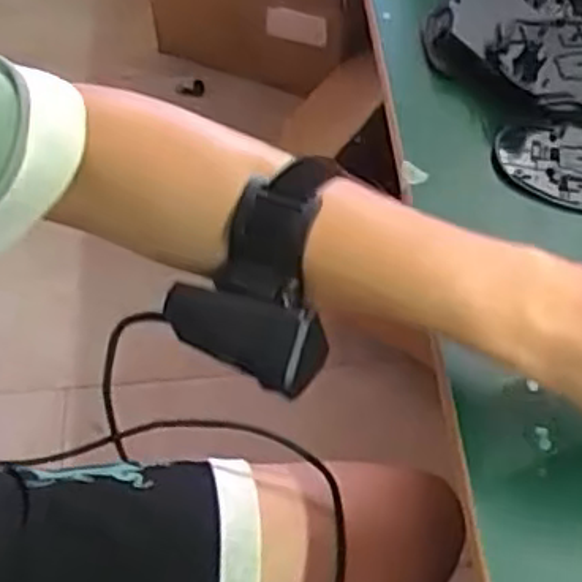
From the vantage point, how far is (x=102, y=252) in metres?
1.451

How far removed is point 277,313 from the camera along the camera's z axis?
1.294 feet

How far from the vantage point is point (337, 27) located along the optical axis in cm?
133.5

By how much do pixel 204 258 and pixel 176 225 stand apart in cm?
2.0

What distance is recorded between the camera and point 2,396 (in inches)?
50.90

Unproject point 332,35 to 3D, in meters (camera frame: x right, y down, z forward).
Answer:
(0.064, -0.393, 1.357)

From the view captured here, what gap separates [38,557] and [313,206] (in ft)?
0.967

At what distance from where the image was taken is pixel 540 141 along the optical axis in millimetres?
526

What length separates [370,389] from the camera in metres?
1.243

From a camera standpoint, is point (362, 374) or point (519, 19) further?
point (362, 374)

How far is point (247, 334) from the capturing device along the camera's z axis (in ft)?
1.316

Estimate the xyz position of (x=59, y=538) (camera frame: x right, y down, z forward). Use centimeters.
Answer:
(-13.8, 14.8, 55.0)

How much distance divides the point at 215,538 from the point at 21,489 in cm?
12.4

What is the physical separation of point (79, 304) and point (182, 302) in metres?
1.119

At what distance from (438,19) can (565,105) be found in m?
0.097

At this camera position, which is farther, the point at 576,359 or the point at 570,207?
the point at 570,207

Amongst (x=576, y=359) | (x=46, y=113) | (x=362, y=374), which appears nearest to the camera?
(x=576, y=359)

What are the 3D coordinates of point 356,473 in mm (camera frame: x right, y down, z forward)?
(44, 121, 592)

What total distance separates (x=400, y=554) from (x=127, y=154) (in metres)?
0.305

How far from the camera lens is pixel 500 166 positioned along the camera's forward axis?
519 mm

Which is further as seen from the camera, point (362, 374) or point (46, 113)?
point (362, 374)

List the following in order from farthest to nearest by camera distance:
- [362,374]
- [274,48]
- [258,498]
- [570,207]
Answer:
[274,48] > [362,374] > [258,498] > [570,207]

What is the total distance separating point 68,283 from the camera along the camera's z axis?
58.42 inches
